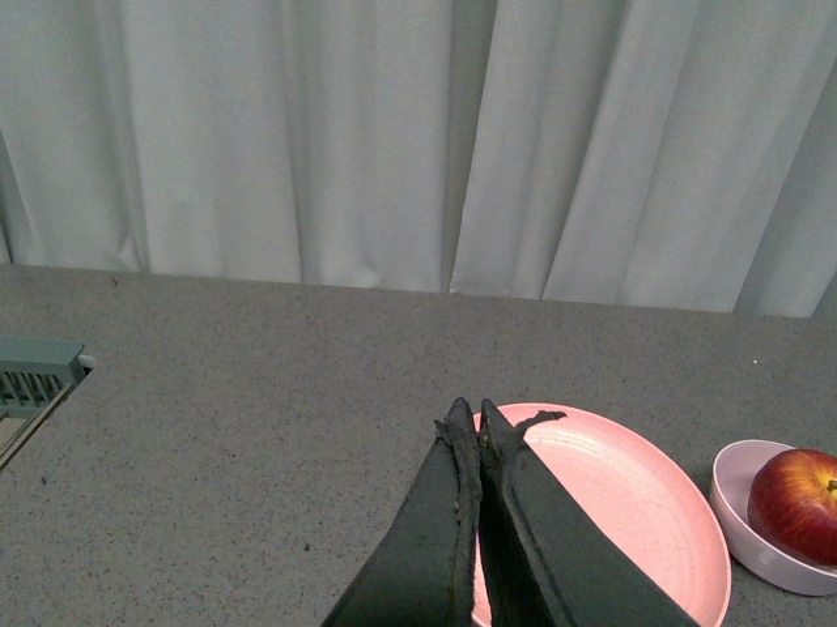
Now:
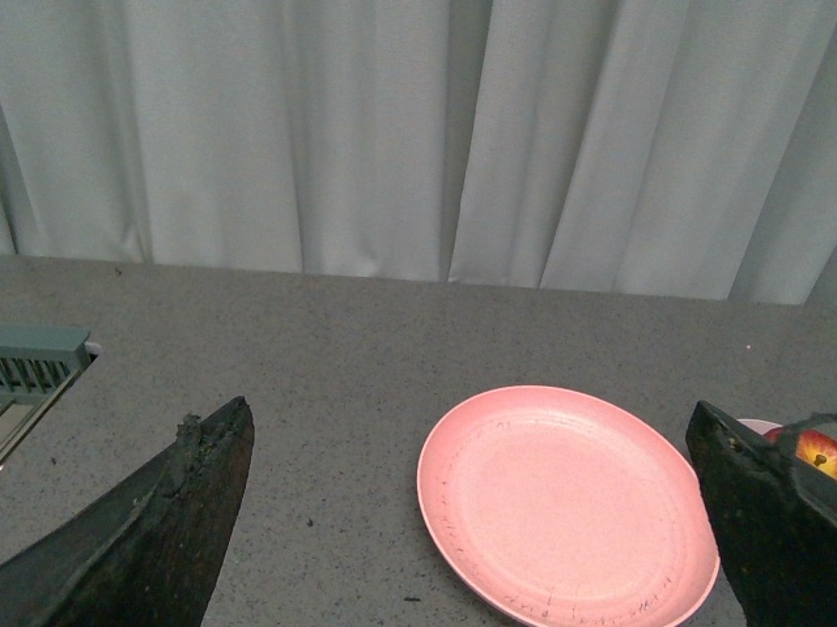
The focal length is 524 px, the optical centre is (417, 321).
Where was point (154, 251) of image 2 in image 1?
[151, 261]
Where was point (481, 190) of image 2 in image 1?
[484, 200]
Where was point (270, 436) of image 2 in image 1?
[266, 455]
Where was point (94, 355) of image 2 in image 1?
[89, 369]
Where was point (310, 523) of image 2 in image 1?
[307, 547]
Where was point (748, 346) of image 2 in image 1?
[755, 361]
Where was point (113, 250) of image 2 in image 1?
[109, 259]
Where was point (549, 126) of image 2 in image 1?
[553, 136]
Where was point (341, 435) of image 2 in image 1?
[340, 454]
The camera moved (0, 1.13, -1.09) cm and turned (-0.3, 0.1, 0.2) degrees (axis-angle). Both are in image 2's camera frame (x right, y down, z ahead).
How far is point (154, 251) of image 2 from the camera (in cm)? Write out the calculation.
Same point in image 1: (151, 261)
Lens distortion: small
Corrected for the turn = (151, 261) rotated by (0.3, -0.1, -0.2) degrees = (149, 259)
Disparity in y = 259 − 251 = 8 px, too small to triangulate
Depth ≈ 69.3 cm
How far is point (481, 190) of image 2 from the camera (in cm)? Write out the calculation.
Same point in image 1: (484, 200)
Lens distortion: small
Corrected for the turn = (484, 200) rotated by (0.3, -0.1, -0.2) degrees = (483, 197)
Disparity in y = 197 − 190 = 7 px, too small to triangulate
Depth ≈ 62.9 cm
